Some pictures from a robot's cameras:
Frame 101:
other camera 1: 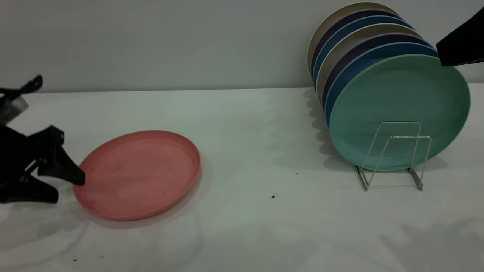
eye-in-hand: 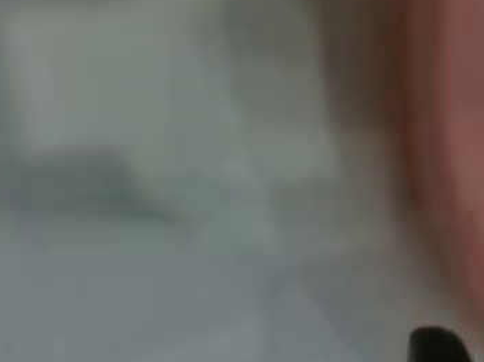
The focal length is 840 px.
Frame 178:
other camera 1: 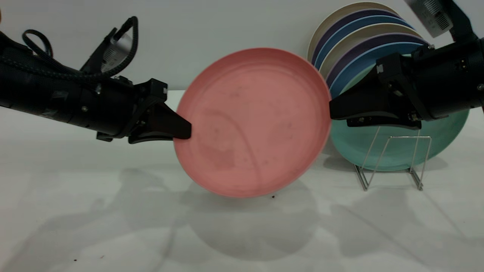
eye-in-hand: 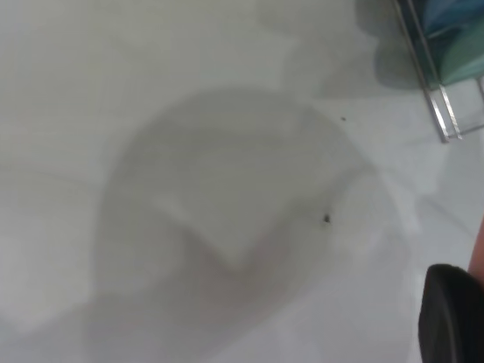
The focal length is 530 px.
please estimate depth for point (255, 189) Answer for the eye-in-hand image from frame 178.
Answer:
It's 26 centimeters away.
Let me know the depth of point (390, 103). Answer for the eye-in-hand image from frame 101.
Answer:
I'd say 16 centimeters.
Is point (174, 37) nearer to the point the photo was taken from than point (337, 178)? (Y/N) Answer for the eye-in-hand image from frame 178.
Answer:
Y
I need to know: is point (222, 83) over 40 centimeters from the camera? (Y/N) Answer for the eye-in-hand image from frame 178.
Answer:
N
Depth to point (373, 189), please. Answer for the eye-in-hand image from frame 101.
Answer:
Somewhere near 16 centimeters.
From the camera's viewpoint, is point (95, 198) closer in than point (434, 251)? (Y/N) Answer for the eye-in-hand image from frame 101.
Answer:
Y
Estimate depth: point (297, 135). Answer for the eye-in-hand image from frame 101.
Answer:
That's 15 centimeters.
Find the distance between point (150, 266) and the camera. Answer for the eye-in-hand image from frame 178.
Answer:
Roughly 22 centimeters from the viewpoint.
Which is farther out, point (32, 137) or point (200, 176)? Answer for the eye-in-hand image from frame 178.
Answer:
It's point (200, 176).
